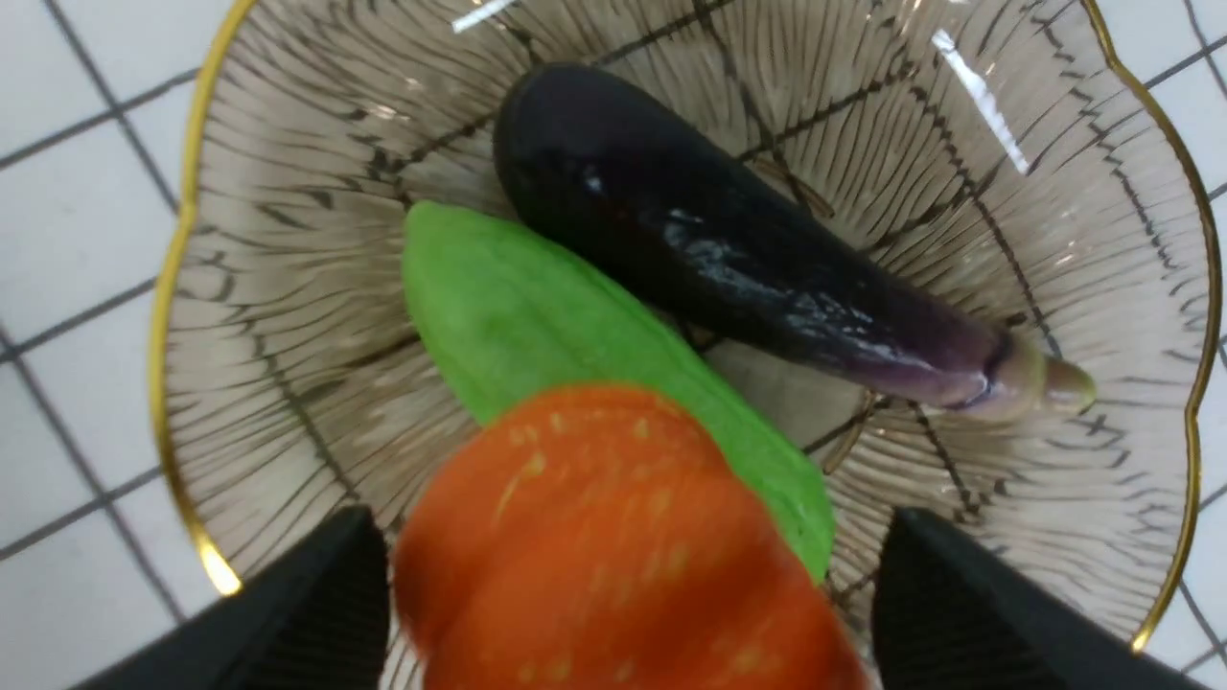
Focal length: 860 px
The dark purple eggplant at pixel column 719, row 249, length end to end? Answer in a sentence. I'd guess 12 centimetres.
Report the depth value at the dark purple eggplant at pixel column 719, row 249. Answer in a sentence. I'd say 18 centimetres.
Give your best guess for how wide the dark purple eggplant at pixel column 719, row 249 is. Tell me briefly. Maybe 3 centimetres.
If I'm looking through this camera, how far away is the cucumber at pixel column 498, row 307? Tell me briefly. 18 centimetres from the camera.
